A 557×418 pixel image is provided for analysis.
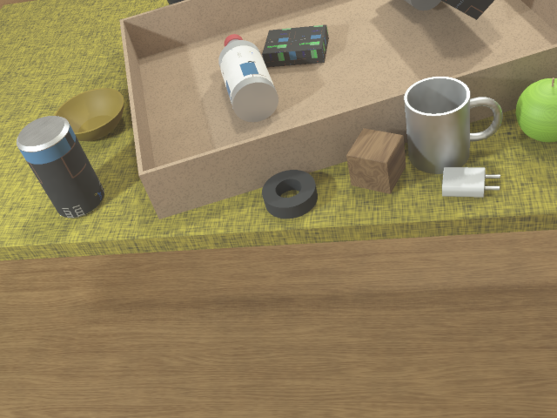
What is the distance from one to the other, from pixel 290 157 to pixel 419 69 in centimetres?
25.9

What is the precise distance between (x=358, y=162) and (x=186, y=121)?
30.3 centimetres

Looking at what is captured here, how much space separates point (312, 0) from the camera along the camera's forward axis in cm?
112.1

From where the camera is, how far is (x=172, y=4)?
107.3cm

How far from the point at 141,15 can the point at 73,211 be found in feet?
1.247

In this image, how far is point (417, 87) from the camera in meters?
0.785

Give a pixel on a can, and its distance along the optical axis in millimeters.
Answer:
[61,165], 808 millimeters

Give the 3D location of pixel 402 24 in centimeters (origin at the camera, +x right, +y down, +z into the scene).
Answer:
(19.1, -28.3, 103.3)

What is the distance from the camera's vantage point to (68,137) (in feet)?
2.634

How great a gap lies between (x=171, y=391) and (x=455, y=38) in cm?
106.4

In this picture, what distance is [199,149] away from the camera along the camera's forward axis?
3.003 feet

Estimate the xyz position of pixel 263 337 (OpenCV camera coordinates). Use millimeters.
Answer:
(-38, 318, 1666)

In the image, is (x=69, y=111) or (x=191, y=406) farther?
(x=191, y=406)

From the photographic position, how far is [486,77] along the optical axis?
80.6 cm

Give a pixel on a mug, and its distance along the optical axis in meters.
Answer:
(446, 130), 0.749 meters

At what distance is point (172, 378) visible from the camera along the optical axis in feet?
5.363

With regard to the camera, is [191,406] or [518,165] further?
[191,406]

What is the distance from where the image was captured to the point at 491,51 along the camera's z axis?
940 millimetres
